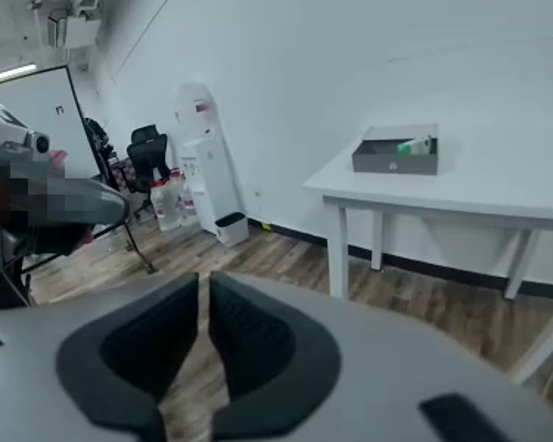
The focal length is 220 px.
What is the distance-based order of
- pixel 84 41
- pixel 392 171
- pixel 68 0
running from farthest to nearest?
pixel 84 41
pixel 68 0
pixel 392 171

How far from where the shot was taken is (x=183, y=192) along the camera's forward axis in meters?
1.886

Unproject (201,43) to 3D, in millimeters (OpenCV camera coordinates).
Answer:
(-438, -1185, 1132)

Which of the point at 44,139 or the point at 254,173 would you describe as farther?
the point at 254,173

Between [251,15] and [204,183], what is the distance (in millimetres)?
1120

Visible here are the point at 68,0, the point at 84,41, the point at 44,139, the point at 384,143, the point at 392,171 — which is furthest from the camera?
the point at 84,41

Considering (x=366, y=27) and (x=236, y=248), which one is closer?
(x=366, y=27)

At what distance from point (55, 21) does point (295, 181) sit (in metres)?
3.029

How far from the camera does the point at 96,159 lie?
1.108 m

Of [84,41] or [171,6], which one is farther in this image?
[84,41]

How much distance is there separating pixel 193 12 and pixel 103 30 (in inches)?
82.60

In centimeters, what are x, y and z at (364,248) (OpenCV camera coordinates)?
(49.5, 16.1, 132.4)

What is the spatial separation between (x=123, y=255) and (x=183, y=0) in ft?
6.960

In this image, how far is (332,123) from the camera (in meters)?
1.058

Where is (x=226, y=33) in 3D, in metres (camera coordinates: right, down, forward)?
(-0.229, -1.109, 1.014)

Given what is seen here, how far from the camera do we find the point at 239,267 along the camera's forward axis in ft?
4.831

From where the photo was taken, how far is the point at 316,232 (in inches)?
59.24

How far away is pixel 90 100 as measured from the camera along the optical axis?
2.765 meters

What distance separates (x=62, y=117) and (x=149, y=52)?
114.4 cm

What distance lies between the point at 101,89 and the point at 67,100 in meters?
2.733

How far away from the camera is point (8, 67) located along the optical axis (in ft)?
3.790

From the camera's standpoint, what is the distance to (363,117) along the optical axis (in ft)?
3.165

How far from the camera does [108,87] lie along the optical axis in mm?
2306
